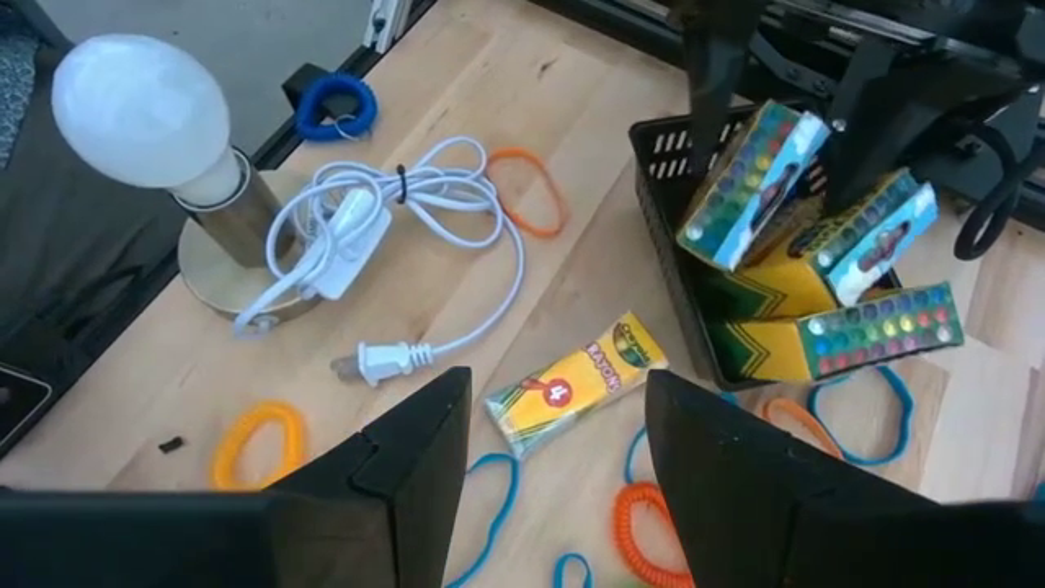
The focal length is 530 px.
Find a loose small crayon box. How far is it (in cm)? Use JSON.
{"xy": [575, 384], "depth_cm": 27.7}
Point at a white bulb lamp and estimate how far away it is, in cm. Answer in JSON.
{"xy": [139, 106], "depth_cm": 19.4}
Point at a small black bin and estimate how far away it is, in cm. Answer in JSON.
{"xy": [686, 302], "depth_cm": 26.9}
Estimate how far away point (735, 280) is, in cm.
26.4
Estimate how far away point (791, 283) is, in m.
0.233
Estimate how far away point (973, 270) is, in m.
0.335
